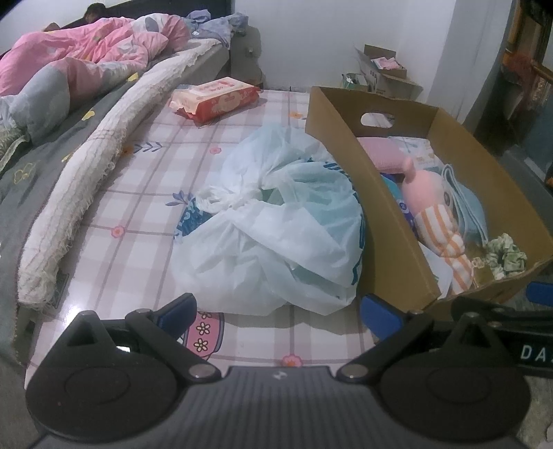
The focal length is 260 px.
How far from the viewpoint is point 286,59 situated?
62.69 inches

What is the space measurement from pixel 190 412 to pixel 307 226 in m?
0.161

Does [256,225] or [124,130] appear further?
[124,130]

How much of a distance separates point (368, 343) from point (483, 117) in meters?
1.865

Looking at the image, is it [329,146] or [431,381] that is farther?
[329,146]

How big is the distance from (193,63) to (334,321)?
0.933 metres

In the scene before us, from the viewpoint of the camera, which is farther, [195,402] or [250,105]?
[250,105]

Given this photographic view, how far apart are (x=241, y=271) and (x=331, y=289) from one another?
0.075 m

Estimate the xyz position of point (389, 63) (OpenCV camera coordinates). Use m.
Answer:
(0.743, -1.157, 1.345)

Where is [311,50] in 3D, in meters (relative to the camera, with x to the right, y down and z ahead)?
(0.232, -1.341, 1.523)

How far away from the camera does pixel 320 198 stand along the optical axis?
21.4 cm

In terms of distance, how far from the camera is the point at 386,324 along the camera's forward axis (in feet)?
0.351

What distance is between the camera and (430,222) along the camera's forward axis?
0.888 ft

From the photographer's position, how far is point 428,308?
16.0 cm

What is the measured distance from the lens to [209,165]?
1.286 ft

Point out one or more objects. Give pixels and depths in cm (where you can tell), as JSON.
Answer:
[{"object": "crumpled white plastic bag", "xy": [277, 225], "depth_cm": 19.6}, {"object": "green scrunchie", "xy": [506, 256]}, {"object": "cardboard box", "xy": [383, 216], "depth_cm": 21.2}, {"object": "rolled white blanket", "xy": [104, 145], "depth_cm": 33.8}, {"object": "red wipes pack", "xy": [216, 98], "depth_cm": 46.7}, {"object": "pink plush doll", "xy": [436, 207], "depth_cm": 27.3}]

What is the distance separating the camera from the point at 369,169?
230mm

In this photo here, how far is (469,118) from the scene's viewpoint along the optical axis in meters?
1.151
